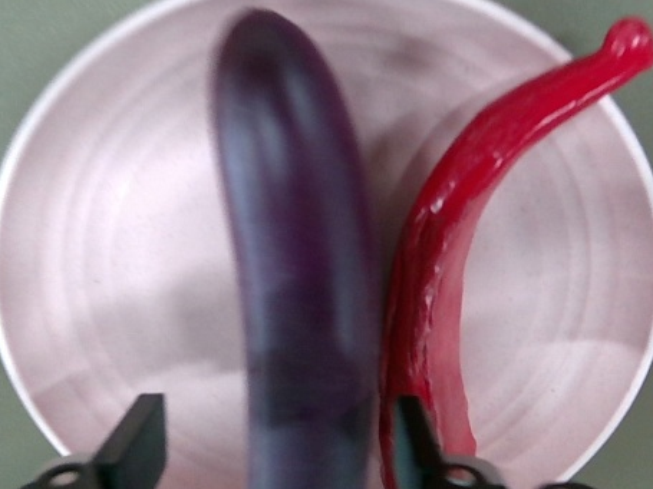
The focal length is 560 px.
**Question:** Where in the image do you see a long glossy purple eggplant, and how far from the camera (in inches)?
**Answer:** x=296, y=290, 5 inches

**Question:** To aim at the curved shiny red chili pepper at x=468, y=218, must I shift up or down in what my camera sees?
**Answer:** up

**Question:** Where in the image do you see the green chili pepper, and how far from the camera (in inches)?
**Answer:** no green chili pepper in this image

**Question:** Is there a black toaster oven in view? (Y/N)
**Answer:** N

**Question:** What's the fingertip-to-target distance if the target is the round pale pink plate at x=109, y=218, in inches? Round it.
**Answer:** roughly 3 inches

